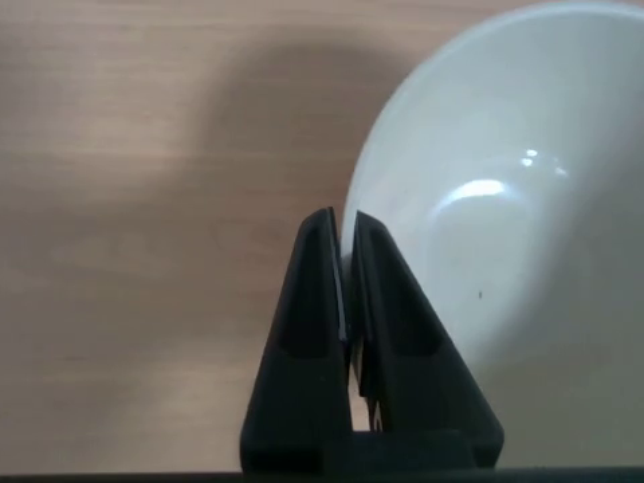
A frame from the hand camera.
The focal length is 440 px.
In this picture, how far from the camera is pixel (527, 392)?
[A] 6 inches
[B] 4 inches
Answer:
[A] 6 inches
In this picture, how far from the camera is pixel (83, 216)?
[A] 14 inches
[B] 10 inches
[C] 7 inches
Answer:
[C] 7 inches
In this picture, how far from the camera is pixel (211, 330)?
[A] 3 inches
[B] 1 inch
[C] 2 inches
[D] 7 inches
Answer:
[D] 7 inches
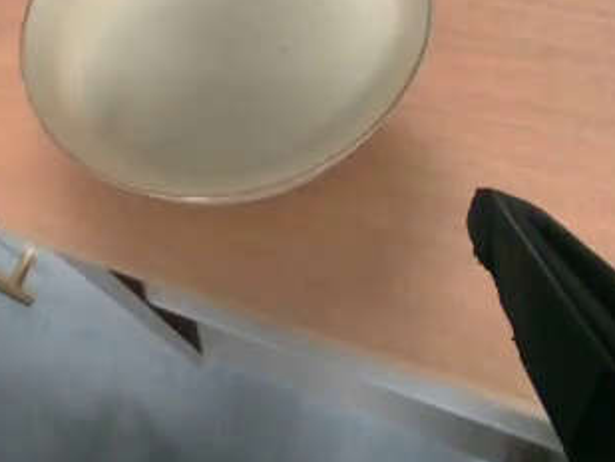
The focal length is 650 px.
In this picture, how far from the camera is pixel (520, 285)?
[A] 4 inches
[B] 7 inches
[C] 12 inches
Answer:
[A] 4 inches
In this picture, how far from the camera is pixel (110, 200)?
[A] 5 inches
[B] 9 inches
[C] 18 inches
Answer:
[B] 9 inches
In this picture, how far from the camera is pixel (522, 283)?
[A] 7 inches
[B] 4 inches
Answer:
[B] 4 inches
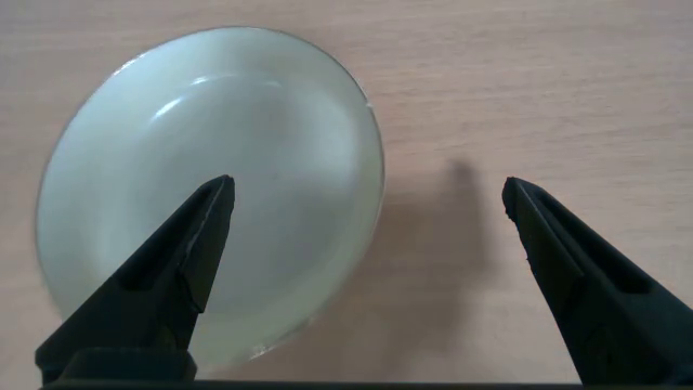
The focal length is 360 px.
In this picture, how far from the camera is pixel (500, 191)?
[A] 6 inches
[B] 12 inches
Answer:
[A] 6 inches
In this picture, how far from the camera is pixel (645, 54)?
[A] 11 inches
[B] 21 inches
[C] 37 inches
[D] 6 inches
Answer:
[D] 6 inches
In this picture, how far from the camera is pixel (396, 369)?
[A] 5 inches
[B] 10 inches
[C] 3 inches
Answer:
[A] 5 inches
